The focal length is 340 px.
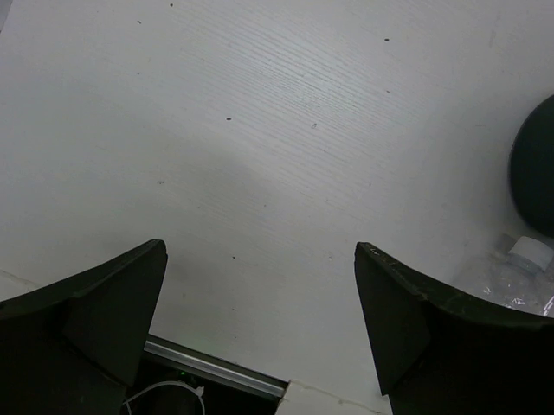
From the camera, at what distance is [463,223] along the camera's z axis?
0.337m

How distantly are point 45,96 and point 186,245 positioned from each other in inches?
6.55

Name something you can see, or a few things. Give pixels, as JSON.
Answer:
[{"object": "plain clear bottle", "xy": [520, 276]}]

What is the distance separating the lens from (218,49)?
0.283 meters

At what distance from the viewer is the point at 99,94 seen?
0.276 meters

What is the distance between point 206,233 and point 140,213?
0.195ft

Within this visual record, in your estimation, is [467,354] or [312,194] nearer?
[467,354]

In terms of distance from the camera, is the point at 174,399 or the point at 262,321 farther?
the point at 262,321

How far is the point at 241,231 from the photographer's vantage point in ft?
1.016

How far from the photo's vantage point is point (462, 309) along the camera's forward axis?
0.074 meters

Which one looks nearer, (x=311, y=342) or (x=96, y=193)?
(x=96, y=193)

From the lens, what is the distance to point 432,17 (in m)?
0.301

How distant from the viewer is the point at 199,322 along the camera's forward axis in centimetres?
31.8

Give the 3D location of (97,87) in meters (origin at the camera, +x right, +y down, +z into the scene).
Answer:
(-0.142, -0.101, 0.275)

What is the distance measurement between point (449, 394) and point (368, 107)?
0.275 meters

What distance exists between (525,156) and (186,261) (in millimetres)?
331

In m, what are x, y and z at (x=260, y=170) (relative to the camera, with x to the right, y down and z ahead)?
(-0.009, -0.036, 0.303)

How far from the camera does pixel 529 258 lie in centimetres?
30.6
